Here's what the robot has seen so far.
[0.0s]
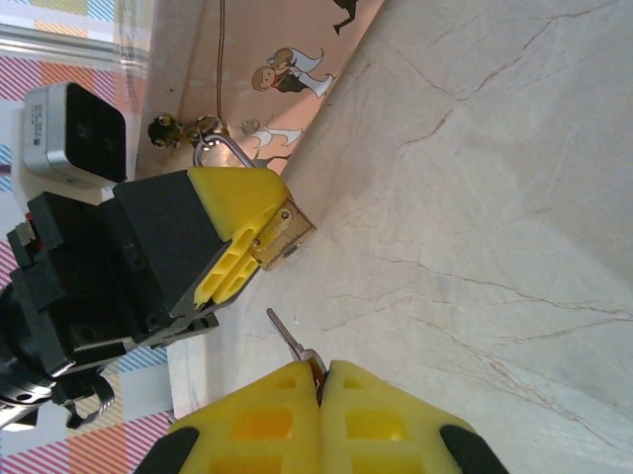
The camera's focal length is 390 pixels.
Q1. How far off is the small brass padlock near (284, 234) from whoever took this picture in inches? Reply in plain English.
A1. 6.7 inches, roughly.

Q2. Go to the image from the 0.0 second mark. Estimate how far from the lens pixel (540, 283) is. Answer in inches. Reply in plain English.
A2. 4.7 inches or so.

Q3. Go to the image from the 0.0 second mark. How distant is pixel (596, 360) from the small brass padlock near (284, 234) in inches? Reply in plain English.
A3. Just about 4.6 inches.

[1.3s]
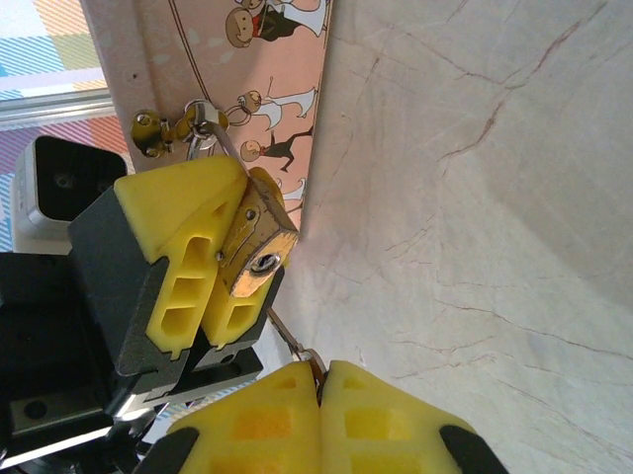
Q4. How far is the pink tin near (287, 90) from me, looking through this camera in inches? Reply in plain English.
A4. Its depth is about 6.7 inches.

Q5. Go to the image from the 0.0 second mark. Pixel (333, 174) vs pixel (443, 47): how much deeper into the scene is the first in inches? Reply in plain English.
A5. by 2.6 inches

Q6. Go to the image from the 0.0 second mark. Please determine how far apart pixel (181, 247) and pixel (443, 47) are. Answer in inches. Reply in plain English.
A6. About 4.9 inches, straight-line.

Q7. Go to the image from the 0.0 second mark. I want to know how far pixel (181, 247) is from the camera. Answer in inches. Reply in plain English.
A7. Around 6.0 inches.

